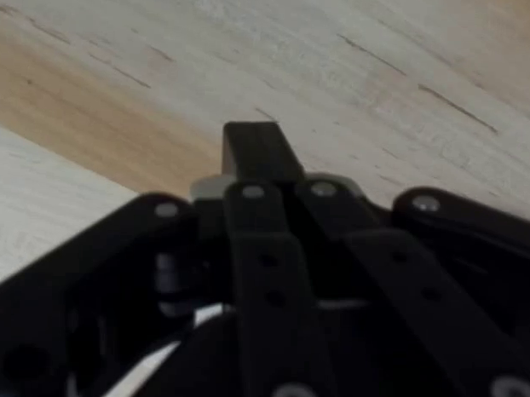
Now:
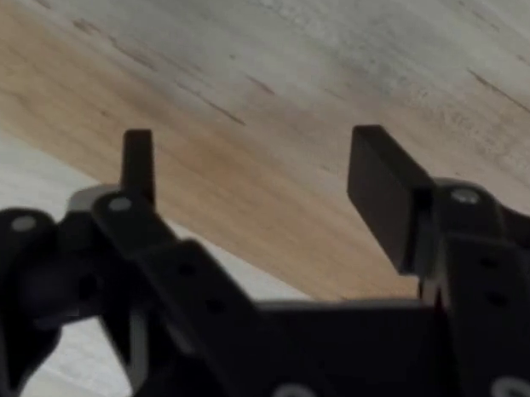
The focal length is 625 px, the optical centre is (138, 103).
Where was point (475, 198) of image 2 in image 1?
on the gripper
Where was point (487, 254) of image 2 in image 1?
on the gripper
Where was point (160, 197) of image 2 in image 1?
[83, 152]
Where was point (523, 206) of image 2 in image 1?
[397, 149]
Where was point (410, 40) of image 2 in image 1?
[285, 10]
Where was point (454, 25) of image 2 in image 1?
out of view
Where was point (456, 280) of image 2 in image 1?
on the gripper
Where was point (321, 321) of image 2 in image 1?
on the gripper
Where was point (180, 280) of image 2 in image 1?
on the gripper
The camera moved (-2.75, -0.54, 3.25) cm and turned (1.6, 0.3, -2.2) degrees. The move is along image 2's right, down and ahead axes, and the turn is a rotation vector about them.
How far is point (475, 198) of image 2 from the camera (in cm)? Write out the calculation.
In image 1: it moves with the camera, so can't triangulate
Estimated depth ≈ 12.4 cm
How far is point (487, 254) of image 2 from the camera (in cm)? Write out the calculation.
In image 1: it moves with the camera, so can't triangulate
Estimated depth ≈ 9.9 cm
